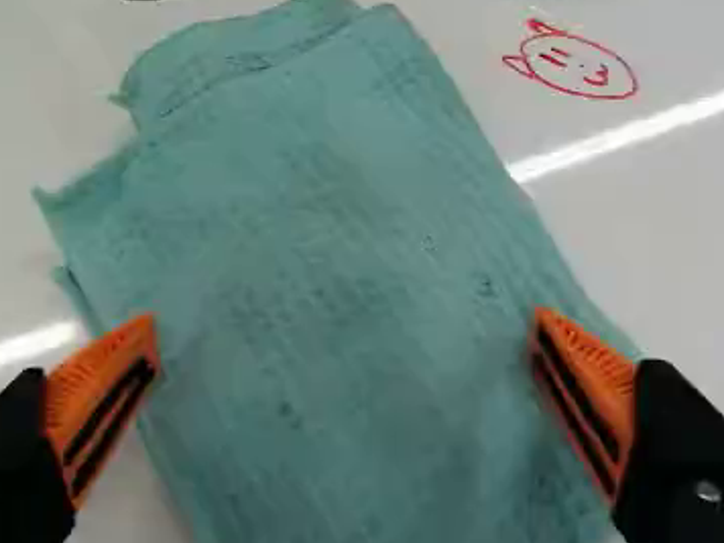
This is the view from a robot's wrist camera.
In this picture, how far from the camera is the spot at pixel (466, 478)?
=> Approximately 164 mm.
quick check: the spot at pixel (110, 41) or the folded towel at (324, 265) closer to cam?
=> The folded towel at (324, 265).
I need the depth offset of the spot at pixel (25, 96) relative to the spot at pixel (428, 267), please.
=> Approximately 53 mm.
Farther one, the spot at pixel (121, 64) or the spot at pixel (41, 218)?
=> The spot at pixel (121, 64).
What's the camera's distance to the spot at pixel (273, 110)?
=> Approximately 213 mm.
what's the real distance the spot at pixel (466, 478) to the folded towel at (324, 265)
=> Approximately 87 mm.
